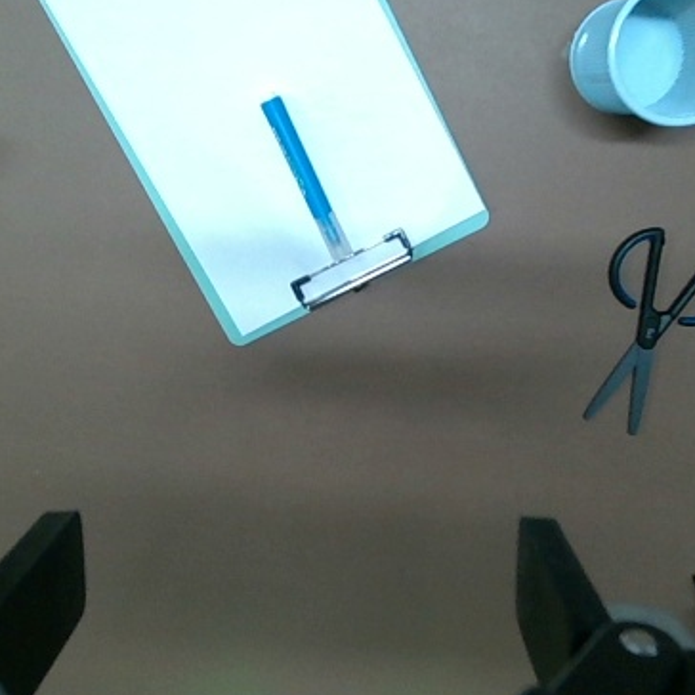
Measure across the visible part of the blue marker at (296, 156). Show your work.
True size ≈ 12.7 cm
Edges: (270, 100), (344, 258)
Size in pixels = √((344 − 270)² + (258 − 100)²) = 174 px
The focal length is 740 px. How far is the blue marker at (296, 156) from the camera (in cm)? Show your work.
Distance = focal length × true size / size in pixels = 740 × 12.7 / 174 = 54.0 cm
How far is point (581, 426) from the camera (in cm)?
58.5
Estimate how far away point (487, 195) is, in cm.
55.1
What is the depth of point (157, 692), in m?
0.644
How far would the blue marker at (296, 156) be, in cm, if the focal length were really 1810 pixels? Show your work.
Distance = focal length × true size / size in pixels = 1810 × 12.7 / 174 = 132.1 cm
